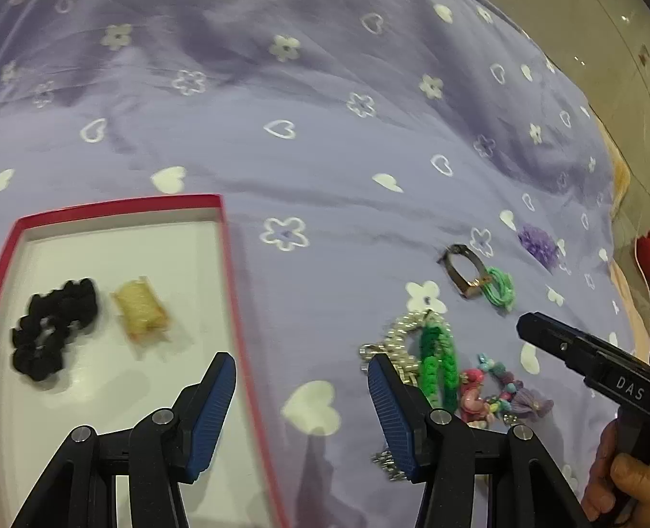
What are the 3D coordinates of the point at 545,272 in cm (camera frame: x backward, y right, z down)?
(-35.2, 33.1, 0.5)

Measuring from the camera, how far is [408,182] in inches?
13.93

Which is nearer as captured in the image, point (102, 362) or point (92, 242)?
point (102, 362)

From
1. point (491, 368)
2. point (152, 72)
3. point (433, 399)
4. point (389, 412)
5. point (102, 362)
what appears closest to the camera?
point (389, 412)

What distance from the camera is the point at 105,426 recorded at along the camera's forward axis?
4.97 inches

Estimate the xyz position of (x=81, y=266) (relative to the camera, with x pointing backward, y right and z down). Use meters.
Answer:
(-0.184, -0.201, -0.002)

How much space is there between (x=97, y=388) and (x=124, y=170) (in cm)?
22.8

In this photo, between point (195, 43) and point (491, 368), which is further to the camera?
point (195, 43)

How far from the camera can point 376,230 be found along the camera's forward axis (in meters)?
0.293

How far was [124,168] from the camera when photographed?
256 mm

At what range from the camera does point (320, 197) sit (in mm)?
300

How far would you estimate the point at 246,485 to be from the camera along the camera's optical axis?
133 millimetres

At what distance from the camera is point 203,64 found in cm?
30.8

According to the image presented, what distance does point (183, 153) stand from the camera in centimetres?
28.7

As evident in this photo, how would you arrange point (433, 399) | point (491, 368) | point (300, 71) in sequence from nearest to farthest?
point (433, 399), point (491, 368), point (300, 71)

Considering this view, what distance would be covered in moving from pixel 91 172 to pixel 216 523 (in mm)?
343

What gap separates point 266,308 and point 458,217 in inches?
10.64

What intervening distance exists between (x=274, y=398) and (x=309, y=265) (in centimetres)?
11.7

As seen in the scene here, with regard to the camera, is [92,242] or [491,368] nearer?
[92,242]

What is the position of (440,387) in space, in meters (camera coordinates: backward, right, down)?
(-0.200, 0.090, 0.092)

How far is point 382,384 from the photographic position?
0.329 ft

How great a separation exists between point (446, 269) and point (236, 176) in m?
0.238

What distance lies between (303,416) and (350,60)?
458mm
